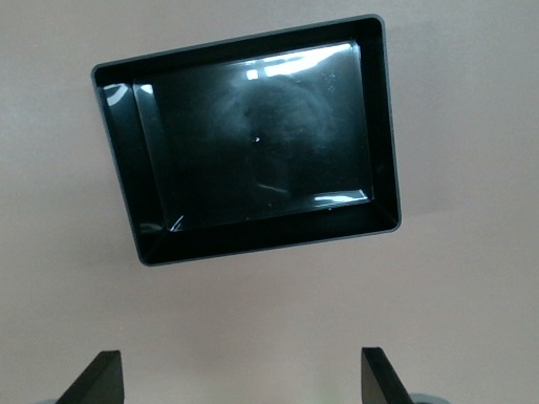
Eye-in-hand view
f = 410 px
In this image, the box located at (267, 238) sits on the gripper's right.
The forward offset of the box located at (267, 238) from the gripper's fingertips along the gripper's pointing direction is 35.6 centimeters.
